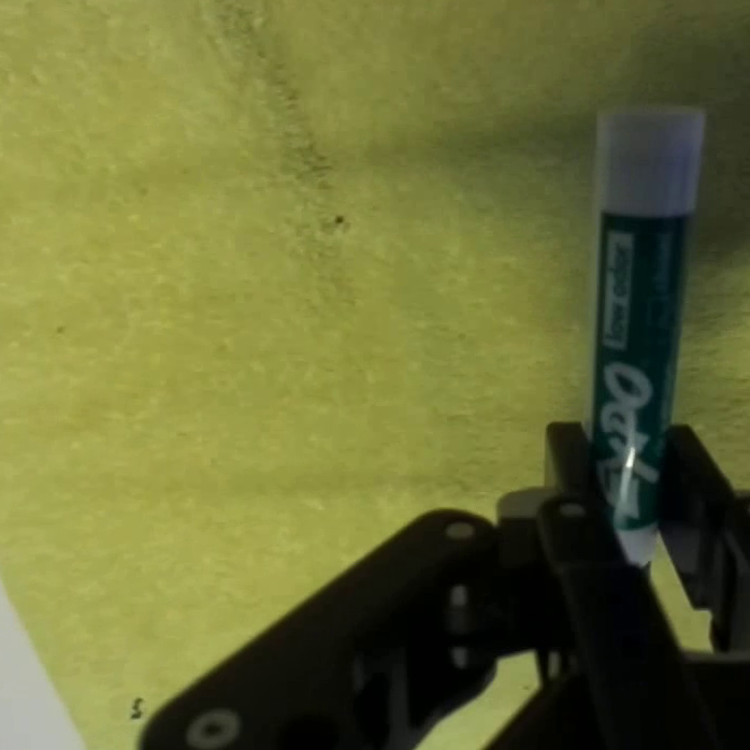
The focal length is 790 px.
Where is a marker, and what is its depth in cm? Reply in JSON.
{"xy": [643, 289], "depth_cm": 14.6}
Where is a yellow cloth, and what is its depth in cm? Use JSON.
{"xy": [218, 354], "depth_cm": 22.9}
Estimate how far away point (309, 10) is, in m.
0.183
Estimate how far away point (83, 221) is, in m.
0.214
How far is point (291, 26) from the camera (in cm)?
18.5
